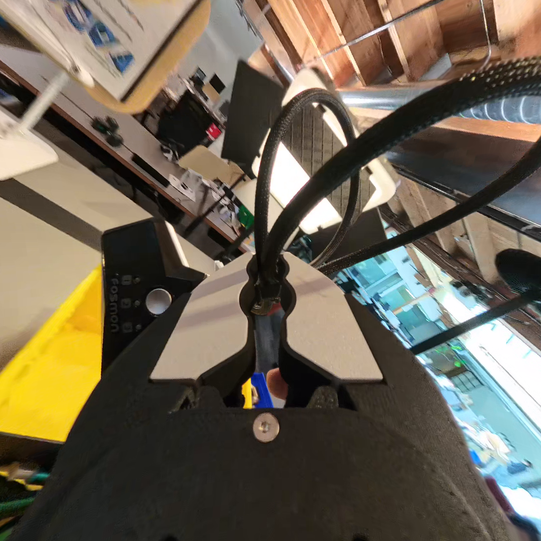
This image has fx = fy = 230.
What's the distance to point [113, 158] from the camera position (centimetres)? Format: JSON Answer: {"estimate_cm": 141.7}
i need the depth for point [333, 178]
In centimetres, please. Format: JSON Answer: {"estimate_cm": 7.0}
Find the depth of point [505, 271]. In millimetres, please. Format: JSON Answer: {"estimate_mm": 1012}
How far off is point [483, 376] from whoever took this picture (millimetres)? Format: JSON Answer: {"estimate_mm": 4723}
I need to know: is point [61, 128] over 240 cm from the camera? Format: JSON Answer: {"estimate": false}
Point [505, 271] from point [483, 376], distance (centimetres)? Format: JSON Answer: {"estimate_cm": 548.2}
